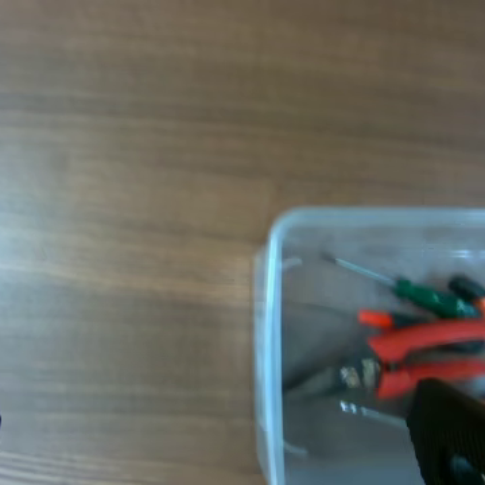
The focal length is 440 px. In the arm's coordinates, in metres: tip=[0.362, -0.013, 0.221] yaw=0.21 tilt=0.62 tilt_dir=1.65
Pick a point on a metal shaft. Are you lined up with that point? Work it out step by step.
Metal shaft: pixel (342, 263)
Where the gripper would land, going straight down: (176, 337)
Gap right in the image ≈ 0.130 m
Gap up in the image ≈ 0.057 m
Image right, in the arm's axes = (cos(yaw), sin(yaw)) = (cos(0.21), sin(0.21)) = (0.978, 0.208)
Image up, in the arm's axes = (-sin(yaw), cos(yaw)) = (-0.208, 0.978)
Move = gap right · image right + gap up · image up = 0.130 · (0.978, 0.208) + 0.057 · (-0.208, 0.978) = (0.115, 0.083) m
New position = tip + move = (0.362, -0.013) + (0.115, 0.083) = (0.477, 0.070) m
Distance to move = √(0.115² + 0.083²) = 0.142 m
Lined up (within 0.02 m)? 0.142 ≥ 0.02, so no
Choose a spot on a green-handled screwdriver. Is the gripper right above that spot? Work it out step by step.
Green-handled screwdriver: pixel (438, 302)
Where the gripper would land, going straight down: (176, 337)
Gap right in the image ≈ 0.199 m
Gap up in the image ≈ 0.027 m
Image right, in the arm's axes = (cos(yaw), sin(yaw)) = (cos(0.21), sin(0.21)) = (0.978, 0.208)
Image up, in the arm's axes = (-sin(yaw), cos(yaw)) = (-0.208, 0.978)
Move = gap right · image right + gap up · image up = 0.199 · (0.978, 0.208) + 0.027 · (-0.208, 0.978) = (0.189, 0.068) m
New position = tip + move = (0.362, -0.013) + (0.189, 0.068) = (0.551, 0.055) m
Distance to move = √(0.189² + 0.068²) = 0.201 m
Lined up (within 0.02 m)? 0.201 ≥ 0.02, so no
